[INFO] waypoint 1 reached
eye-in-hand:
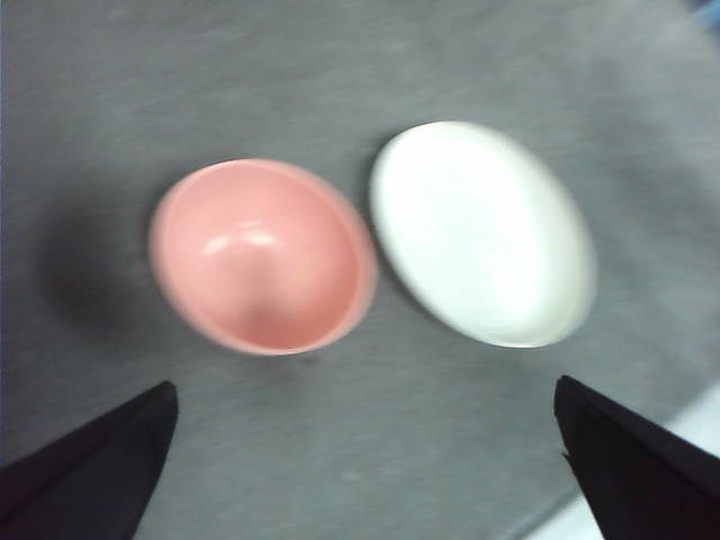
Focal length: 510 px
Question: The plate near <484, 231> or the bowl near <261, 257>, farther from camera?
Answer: plate

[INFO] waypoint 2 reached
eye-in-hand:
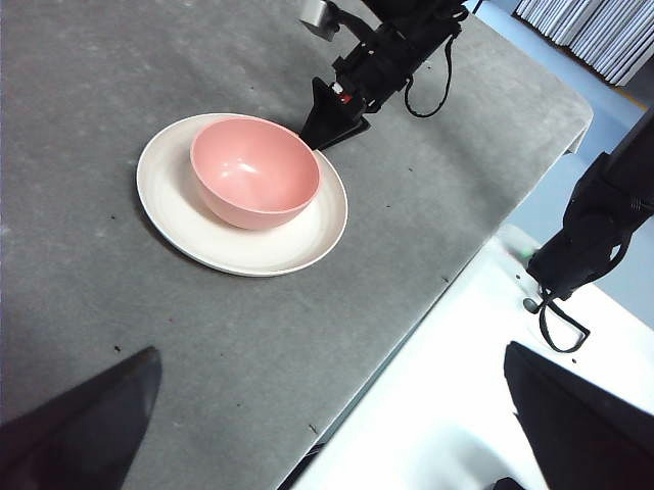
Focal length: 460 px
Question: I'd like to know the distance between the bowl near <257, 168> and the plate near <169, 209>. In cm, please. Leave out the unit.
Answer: 10.4

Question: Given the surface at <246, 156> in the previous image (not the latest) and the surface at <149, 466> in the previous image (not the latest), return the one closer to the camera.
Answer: surface at <149, 466> in the previous image (not the latest)

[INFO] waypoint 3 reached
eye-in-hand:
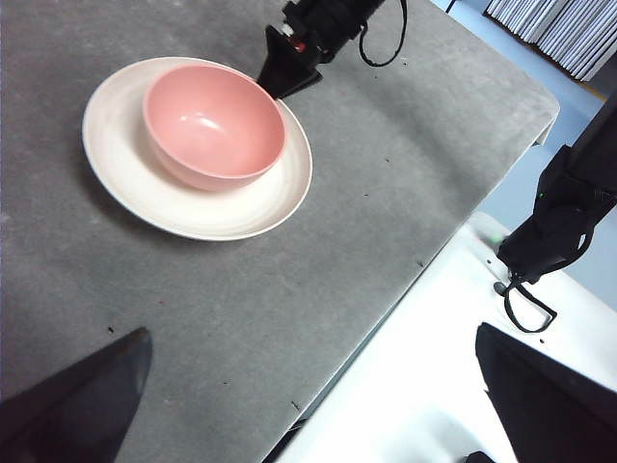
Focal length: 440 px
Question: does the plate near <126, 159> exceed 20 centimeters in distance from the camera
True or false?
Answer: True

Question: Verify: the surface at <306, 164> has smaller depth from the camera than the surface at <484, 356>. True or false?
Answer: False

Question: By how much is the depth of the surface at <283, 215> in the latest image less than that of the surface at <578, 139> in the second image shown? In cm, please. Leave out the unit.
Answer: 37.1

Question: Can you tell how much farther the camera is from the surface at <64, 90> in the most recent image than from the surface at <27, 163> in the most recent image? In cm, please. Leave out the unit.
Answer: 6.5

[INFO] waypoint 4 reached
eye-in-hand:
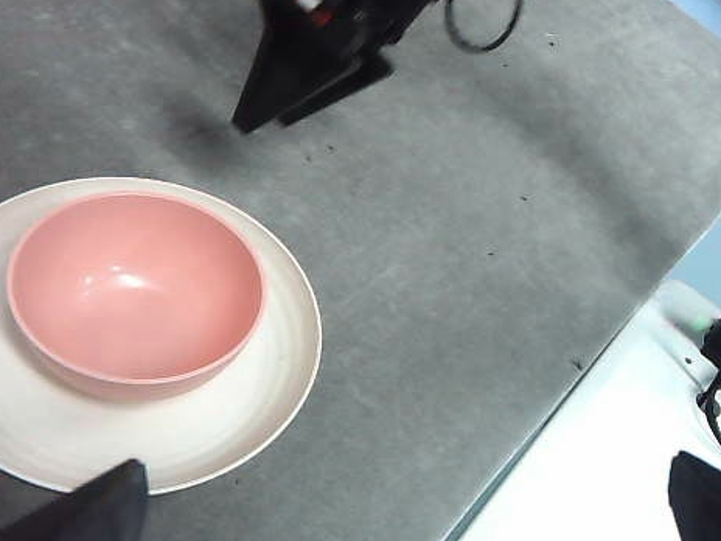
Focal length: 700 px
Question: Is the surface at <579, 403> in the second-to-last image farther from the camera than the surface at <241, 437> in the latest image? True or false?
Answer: False

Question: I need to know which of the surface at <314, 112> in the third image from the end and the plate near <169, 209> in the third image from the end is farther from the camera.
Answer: surface at <314, 112> in the third image from the end

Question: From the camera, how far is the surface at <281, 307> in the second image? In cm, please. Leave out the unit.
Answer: 41.5

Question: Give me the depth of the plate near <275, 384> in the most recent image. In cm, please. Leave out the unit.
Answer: 40.3

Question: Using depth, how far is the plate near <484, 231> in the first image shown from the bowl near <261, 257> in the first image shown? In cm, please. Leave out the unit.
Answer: 19.7

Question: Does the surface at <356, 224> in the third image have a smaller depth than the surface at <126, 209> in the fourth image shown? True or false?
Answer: False

